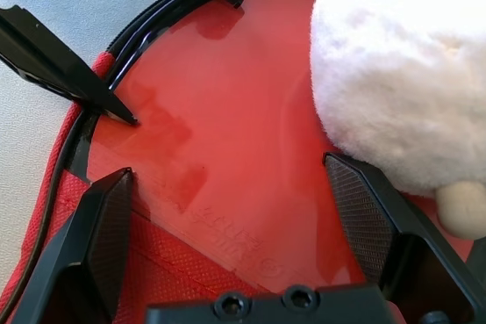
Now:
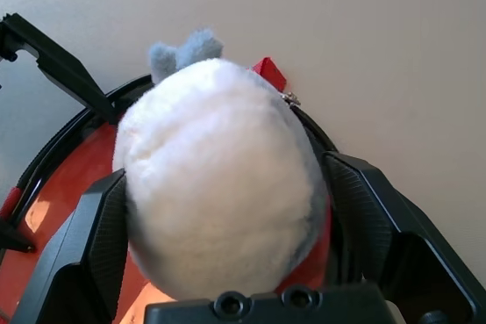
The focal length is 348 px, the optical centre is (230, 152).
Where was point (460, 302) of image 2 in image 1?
on the gripper
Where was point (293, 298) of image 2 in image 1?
on the gripper
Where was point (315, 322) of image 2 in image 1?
on the gripper
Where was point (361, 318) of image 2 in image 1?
on the gripper
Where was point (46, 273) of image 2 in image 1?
on the gripper
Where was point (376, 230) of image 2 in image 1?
on the gripper
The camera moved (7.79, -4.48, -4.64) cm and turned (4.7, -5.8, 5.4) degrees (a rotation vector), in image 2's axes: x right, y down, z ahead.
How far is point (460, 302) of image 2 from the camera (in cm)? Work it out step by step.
In image 1: it moves with the camera, so can't triangulate
Depth by eye ≈ 7.1 cm
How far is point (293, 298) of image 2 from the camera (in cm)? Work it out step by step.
In image 1: it moves with the camera, so can't triangulate
Depth by eye ≈ 6.7 cm
